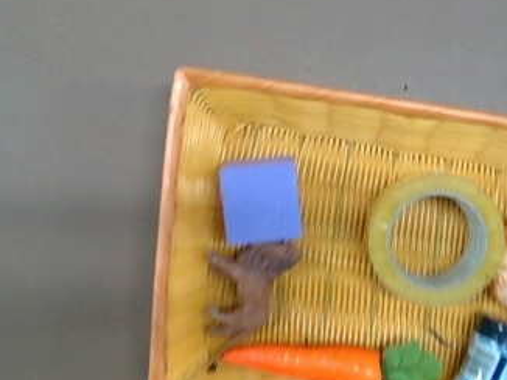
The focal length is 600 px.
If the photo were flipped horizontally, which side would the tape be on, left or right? left
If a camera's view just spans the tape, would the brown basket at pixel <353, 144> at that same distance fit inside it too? no
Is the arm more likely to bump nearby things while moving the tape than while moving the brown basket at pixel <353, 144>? no
